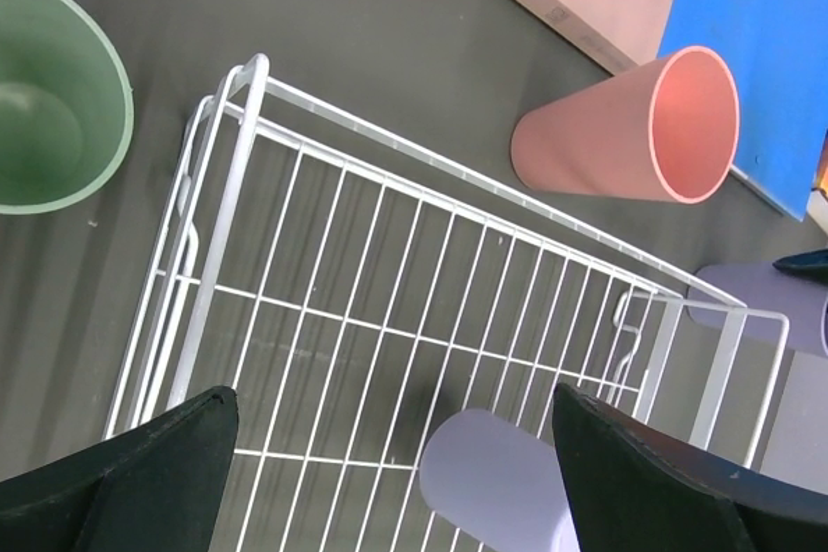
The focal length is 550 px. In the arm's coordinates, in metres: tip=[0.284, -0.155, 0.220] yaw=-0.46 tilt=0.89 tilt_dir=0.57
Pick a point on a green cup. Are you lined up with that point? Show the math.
Green cup: at (34, 89)
Spot straight below the gripper: (216, 320)
Gap right in the image ~ -0.080 m
Gap up in the image ~ 0.119 m
Image right, in the arm's axes = (cos(yaw), sin(yaw)) = (cos(-0.46), sin(-0.46)) = (0.896, -0.444)
Image up, in the arm's axes = (-sin(yaw), cos(yaw)) = (0.444, 0.896)
Move = gap right * image right + gap up * image up = -0.080 * (0.896, -0.444) + 0.119 * (0.444, 0.896) = (-0.019, 0.142) m
Target = tip + move = (0.284, -0.155) + (-0.019, 0.142) = (0.265, -0.013) m
Distance to move = sqrt((-0.019)**2 + 0.142**2) = 0.143 m
Lined up (within 0.02 m)? 0.143 >= 0.02, so no
